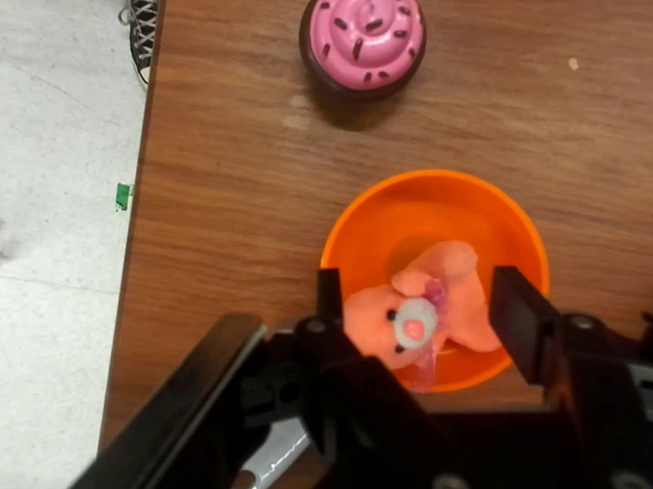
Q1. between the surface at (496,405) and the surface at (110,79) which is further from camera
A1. The surface at (110,79).

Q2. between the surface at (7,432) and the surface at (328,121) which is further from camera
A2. The surface at (7,432).

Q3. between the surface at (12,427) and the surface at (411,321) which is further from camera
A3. The surface at (12,427).

